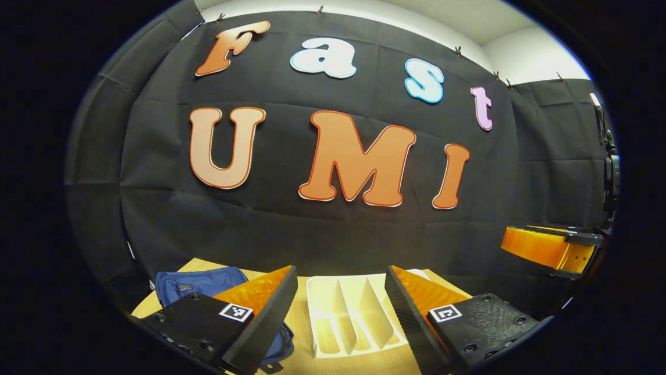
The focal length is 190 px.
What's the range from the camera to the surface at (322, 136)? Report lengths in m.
Its depth is about 0.569 m.
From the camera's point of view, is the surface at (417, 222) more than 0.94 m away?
nope
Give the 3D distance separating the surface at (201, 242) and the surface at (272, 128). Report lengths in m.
Straight line: 0.590 m.
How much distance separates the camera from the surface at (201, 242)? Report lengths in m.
The surface at (201, 242) sits about 0.598 m away.
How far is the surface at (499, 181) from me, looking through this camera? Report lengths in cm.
Approximately 57.7 cm.
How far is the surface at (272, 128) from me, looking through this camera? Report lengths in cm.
54.8 cm.
